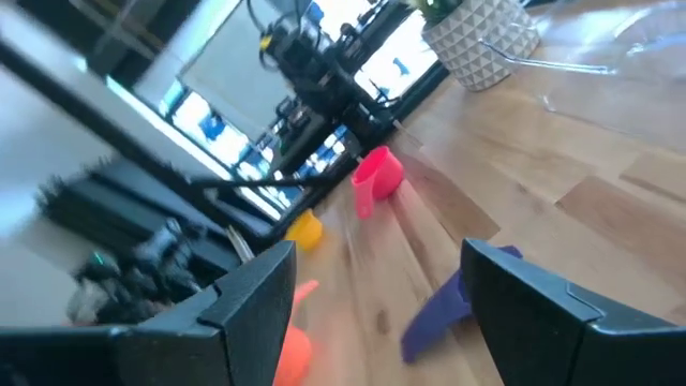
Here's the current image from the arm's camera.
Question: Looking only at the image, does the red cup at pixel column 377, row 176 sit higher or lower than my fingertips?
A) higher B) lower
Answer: A) higher

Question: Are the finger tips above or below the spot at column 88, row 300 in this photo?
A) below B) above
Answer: B) above

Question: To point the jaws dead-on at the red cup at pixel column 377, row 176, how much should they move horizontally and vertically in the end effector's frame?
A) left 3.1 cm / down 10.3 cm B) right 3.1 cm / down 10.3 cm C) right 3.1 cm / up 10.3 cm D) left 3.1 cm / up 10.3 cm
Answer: B) right 3.1 cm / down 10.3 cm

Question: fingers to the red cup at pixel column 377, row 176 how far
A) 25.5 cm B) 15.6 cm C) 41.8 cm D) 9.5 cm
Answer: C) 41.8 cm

